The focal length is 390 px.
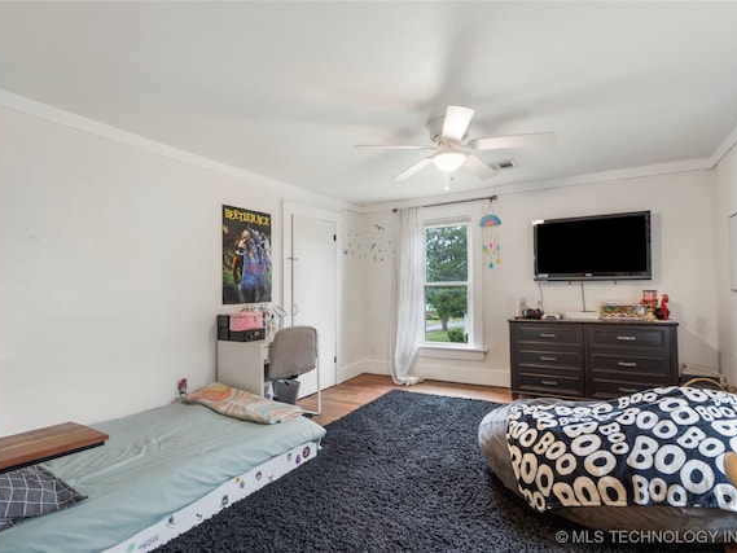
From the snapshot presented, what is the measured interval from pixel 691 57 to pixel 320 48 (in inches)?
74.2

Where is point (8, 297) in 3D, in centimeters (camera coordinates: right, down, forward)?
(-209, 12, 235)

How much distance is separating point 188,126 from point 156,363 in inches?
71.2

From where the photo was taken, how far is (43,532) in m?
1.64

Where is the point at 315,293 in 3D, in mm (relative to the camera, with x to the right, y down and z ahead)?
(-626, 199, 4685)

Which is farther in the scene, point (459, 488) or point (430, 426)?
point (430, 426)

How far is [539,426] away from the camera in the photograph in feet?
7.01

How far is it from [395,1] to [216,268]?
2.69 meters

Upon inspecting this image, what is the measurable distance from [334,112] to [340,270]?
8.90ft

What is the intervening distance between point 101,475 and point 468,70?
2.89m

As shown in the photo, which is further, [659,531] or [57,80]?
[57,80]

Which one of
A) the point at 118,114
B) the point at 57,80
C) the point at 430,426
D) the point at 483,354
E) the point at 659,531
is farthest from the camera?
the point at 483,354

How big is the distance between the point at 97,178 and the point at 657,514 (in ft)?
12.3

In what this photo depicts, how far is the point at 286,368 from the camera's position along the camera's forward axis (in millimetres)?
3423

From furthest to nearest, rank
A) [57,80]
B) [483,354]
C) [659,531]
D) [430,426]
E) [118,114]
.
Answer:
[483,354] > [430,426] > [118,114] > [57,80] > [659,531]

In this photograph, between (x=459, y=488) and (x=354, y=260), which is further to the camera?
(x=354, y=260)

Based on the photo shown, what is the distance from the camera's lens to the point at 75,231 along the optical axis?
2.66 meters

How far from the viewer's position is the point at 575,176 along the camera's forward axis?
4.18 metres

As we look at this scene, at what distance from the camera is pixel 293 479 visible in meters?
2.51

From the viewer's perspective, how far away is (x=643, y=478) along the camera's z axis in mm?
1724

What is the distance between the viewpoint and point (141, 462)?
7.32ft

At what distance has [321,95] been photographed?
2.37 meters

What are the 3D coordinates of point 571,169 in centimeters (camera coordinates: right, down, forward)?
(205, -108, 392)
